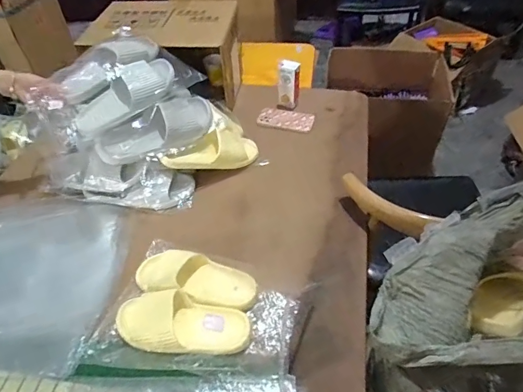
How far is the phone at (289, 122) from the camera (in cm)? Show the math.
Edges: (258, 115), (313, 124)
Real span across the view ≈ 16.1 cm
Apparent span = √((313 - 258)² + (124 - 115)²) = 56 px
Focal length ≈ 390 px
Distance from the camera = focal length · real span / apparent span = 390 · 16.1 / 56 = 112.1 cm
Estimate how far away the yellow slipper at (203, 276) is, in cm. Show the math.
Edges: (139, 266), (257, 290)
Real span across the view ≈ 24.4 cm
Apparent span = √((257 - 139)² + (290 - 266)²) = 120 px
Distance from the camera = focal length · real span / apparent span = 390 · 24.4 / 120 = 79.3 cm
